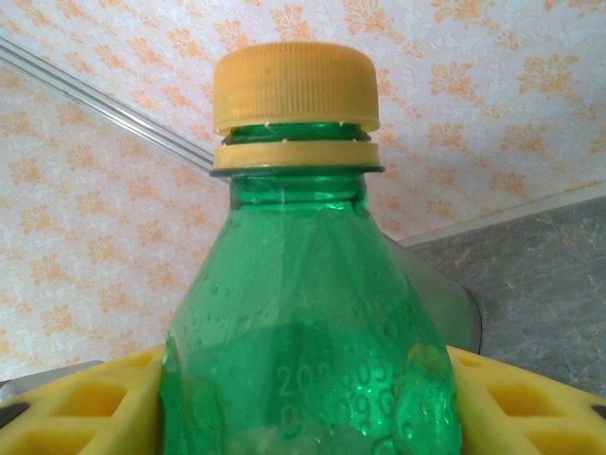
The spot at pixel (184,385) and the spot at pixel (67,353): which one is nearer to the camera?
the spot at pixel (184,385)
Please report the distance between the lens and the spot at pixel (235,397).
6.2 centimetres
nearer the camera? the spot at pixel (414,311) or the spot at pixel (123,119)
the spot at pixel (414,311)
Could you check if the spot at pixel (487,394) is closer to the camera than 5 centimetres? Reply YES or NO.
NO
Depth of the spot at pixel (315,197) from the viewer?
7.3 centimetres
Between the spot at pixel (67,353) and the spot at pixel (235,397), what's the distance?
74.2 centimetres
